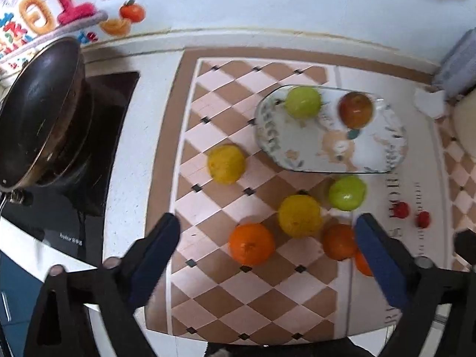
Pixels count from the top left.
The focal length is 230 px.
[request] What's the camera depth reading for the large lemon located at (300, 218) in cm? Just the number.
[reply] 28.2
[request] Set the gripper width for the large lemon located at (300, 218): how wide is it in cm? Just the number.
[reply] 5.7
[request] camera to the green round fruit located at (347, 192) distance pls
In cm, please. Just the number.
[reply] 30.7
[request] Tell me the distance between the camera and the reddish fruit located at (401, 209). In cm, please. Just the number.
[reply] 32.5
